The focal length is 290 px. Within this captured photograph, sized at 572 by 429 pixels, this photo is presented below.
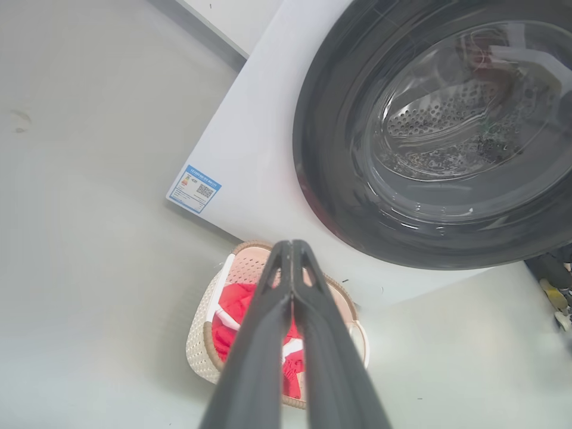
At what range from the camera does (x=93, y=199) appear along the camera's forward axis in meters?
0.544

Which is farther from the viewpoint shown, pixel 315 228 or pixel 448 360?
pixel 448 360

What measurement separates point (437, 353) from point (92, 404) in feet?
3.173

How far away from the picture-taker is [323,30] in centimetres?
34.4

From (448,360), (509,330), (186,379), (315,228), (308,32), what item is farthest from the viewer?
(509,330)

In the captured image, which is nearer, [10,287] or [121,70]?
[10,287]

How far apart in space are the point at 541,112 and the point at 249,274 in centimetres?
52.9

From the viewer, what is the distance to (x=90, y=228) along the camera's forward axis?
51.5cm

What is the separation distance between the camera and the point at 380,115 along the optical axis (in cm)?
41.3

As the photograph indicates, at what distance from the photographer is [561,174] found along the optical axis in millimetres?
373

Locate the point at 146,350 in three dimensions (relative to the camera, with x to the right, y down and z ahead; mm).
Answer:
(-223, 219, 465)

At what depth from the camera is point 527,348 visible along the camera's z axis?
142.2 centimetres

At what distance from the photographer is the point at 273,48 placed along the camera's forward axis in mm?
371

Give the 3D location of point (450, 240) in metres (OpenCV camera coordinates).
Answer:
(0.265, 0.042, 0.462)

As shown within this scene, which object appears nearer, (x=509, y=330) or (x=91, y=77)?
(x=91, y=77)

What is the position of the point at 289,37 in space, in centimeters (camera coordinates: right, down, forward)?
(0.5, -21.1, 35.7)

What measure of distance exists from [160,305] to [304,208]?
0.309 m

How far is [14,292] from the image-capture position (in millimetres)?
407

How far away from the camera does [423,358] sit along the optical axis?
0.874m

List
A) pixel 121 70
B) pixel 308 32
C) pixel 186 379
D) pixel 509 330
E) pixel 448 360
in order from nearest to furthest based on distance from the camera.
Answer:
pixel 308 32
pixel 186 379
pixel 121 70
pixel 448 360
pixel 509 330

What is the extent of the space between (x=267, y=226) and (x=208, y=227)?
0.473 ft

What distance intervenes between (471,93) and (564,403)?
6.336ft

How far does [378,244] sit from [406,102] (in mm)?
233
